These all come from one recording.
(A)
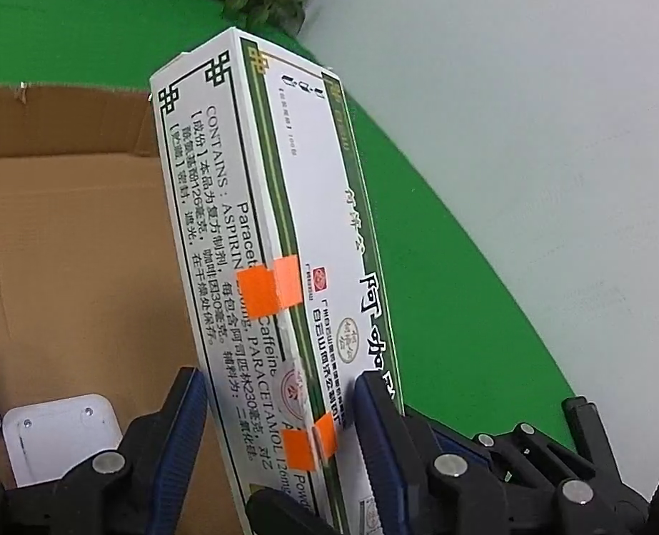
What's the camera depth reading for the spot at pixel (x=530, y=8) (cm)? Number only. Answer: 55.2
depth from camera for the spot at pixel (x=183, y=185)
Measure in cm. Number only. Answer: 11.4
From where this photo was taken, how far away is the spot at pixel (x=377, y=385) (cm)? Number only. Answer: 11.4
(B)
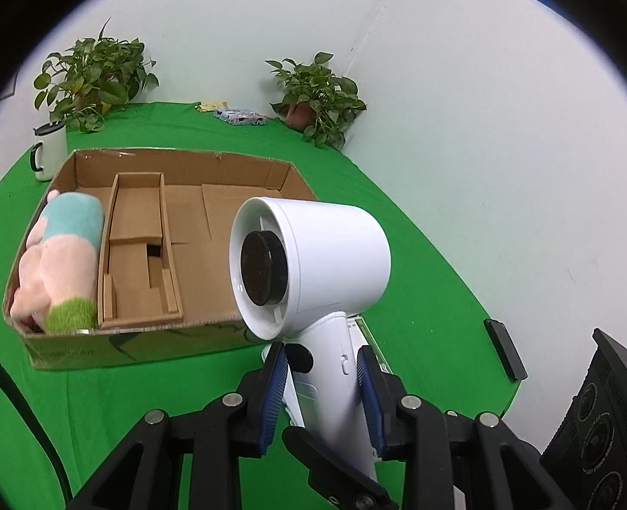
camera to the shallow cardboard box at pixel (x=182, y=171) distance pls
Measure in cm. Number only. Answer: 44.1
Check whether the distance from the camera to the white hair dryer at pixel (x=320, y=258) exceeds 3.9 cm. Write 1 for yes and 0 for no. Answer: 1
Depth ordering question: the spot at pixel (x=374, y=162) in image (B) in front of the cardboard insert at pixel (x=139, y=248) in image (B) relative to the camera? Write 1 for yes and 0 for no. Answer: 0
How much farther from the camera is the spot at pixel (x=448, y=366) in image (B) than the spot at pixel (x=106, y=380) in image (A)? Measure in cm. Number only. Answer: 14.9
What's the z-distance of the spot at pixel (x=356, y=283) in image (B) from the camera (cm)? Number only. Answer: 10.2
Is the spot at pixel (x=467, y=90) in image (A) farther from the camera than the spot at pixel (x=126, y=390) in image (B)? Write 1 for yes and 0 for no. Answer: 1
